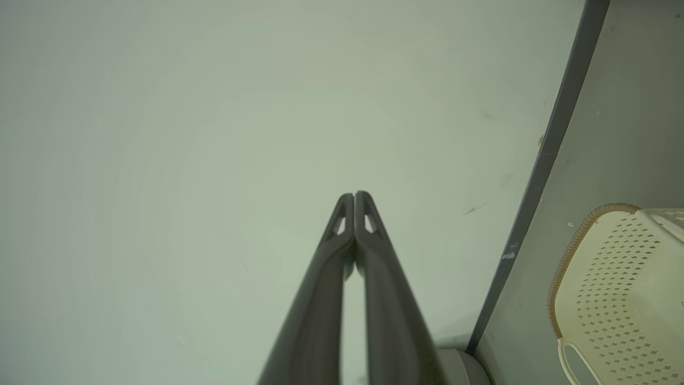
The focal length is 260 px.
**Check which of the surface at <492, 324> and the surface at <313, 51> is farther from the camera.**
the surface at <492, 324>

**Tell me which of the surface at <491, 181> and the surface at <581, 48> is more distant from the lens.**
the surface at <491, 181>

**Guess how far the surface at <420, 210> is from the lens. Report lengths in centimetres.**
about 67.6 cm

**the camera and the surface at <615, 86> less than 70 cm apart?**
yes

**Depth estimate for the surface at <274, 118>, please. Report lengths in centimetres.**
about 49.0 cm

